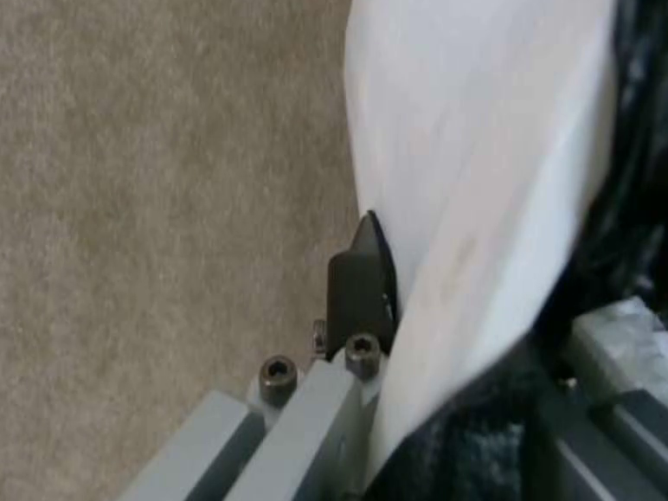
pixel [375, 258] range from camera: 13.3 centimetres
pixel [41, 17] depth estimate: 33.4 centimetres
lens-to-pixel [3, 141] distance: 33.1 centimetres
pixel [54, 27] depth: 33.6 centimetres
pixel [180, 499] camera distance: 7.4 centimetres
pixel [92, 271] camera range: 34.5 centimetres
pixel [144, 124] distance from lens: 35.1 centimetres
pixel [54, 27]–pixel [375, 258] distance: 33.7 centimetres
